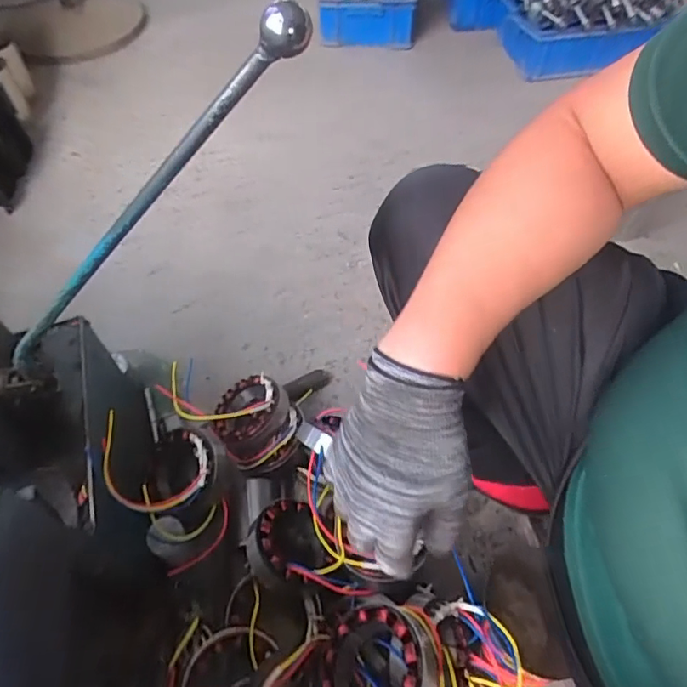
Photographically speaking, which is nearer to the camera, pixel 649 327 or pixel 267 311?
pixel 649 327

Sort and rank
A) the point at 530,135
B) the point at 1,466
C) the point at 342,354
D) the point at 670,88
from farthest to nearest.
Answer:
the point at 342,354 > the point at 1,466 > the point at 530,135 > the point at 670,88

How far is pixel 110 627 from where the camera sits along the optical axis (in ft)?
1.96

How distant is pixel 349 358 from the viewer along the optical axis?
3.084ft

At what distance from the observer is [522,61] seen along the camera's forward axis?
4.332 ft

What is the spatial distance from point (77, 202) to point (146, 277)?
32.9 cm

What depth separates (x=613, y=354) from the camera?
43.5 centimetres

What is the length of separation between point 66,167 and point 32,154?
10.8 cm

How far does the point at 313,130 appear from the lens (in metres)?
1.27

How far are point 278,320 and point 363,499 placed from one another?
64.1 cm

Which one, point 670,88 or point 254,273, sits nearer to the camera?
point 670,88

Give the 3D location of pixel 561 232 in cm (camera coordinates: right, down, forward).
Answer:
(16.1, -8.3, 37.8)

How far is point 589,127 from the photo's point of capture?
1.227 feet

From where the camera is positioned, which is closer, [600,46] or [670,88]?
[670,88]

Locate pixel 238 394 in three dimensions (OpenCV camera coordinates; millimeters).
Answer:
(-167, 77, 823)

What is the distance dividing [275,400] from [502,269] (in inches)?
18.88

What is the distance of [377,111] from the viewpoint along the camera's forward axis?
1.35m

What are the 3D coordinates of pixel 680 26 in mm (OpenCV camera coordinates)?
(208, -196, 303)

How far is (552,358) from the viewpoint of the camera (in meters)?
0.45

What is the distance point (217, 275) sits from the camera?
40.81 inches

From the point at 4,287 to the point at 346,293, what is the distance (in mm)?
711

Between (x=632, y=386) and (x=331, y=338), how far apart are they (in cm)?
62.3

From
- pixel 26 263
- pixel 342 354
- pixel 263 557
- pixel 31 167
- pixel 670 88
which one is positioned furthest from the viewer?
pixel 31 167
